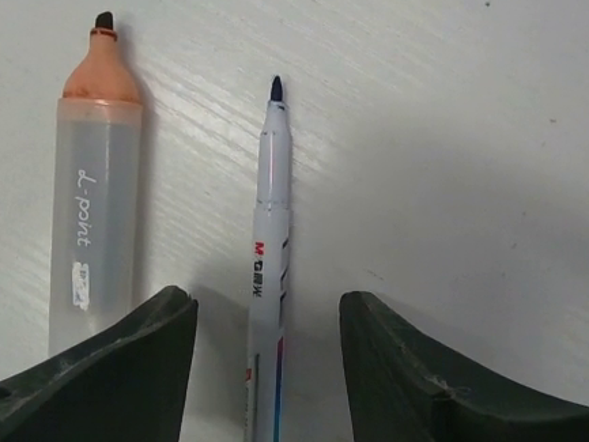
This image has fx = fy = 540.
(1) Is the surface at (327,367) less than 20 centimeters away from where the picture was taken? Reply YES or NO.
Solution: YES
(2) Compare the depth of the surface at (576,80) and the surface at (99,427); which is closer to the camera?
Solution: the surface at (99,427)
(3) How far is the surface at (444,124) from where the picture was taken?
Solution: 14.9 centimeters
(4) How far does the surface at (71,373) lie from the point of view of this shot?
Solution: 8.1 centimeters
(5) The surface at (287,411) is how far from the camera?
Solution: 15.6 centimeters
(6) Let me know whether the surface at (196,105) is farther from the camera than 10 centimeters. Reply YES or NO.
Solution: YES
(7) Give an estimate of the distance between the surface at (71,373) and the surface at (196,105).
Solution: 9.3 centimeters
